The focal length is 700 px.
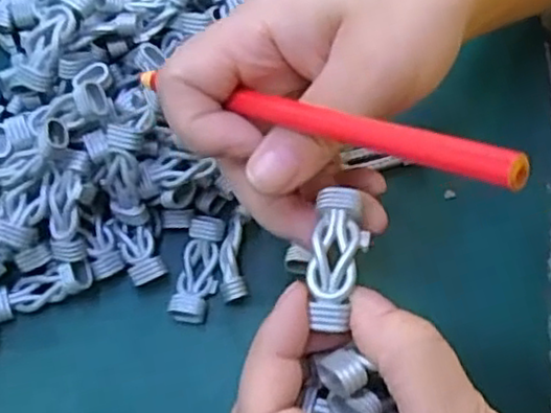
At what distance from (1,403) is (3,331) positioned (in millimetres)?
28

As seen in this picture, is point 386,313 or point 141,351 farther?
point 141,351

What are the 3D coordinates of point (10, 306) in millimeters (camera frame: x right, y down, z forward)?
(-109, 41, 319)

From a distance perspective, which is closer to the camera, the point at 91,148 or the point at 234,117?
the point at 234,117

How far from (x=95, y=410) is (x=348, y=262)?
145mm

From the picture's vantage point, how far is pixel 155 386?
31.0 cm

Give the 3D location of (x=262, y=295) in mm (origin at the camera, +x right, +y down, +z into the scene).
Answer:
(-5, 39, 317)

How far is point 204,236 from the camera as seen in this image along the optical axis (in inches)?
12.44

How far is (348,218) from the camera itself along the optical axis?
0.227m

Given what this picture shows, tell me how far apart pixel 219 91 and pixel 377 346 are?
9.5 centimetres

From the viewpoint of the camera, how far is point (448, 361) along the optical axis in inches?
7.87

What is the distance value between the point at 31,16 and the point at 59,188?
0.094 meters

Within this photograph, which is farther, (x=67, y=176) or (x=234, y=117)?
(x=67, y=176)

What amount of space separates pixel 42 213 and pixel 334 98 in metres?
0.146

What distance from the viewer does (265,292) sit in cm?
31.7

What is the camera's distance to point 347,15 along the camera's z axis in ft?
0.716

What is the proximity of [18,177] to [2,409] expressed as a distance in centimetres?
9.4

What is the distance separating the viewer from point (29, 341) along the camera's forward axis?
31.9cm

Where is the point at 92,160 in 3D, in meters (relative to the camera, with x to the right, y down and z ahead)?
(-0.074, -0.020, 0.302)

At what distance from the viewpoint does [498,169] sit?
159 mm

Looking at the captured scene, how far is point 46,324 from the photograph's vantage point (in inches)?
12.62
